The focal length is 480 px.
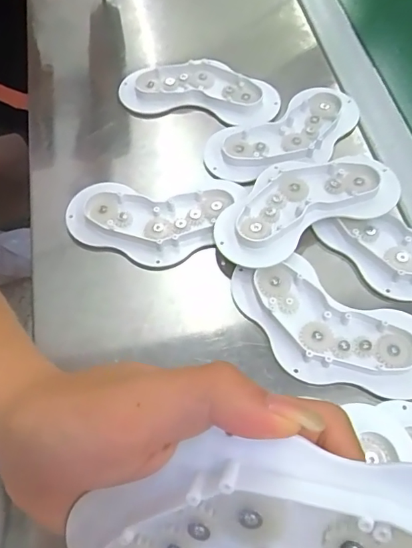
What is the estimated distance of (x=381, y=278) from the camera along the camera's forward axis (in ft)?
1.175

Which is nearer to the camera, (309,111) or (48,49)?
(309,111)

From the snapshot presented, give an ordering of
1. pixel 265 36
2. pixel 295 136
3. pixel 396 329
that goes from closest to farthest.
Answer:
pixel 396 329 → pixel 295 136 → pixel 265 36

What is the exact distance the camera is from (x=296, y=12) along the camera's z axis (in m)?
0.556

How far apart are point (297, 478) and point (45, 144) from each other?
0.390 meters

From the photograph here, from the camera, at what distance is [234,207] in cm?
37.7

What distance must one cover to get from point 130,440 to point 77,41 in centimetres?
51.4

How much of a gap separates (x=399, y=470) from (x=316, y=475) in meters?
0.024

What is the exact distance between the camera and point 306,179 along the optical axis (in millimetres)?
386

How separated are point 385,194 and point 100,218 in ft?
0.736

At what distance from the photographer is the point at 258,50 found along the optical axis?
0.625 meters

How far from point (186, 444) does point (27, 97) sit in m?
0.713

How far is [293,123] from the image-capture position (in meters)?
0.429

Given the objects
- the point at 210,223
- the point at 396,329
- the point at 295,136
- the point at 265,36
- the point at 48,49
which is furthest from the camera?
the point at 265,36

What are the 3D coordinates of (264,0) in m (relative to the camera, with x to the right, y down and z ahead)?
(0.068, -0.322, 0.569)

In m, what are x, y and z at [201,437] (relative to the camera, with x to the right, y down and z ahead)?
(-0.001, 0.054, 0.158)

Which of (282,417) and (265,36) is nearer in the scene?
(282,417)

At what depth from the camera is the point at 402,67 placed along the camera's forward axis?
622 mm

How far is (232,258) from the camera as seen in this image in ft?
1.178

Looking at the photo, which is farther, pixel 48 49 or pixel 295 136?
pixel 48 49

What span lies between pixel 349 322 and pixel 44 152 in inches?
12.07

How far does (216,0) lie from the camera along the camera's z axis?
2.012ft

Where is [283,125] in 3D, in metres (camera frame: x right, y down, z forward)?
(0.068, -0.131, 0.427)
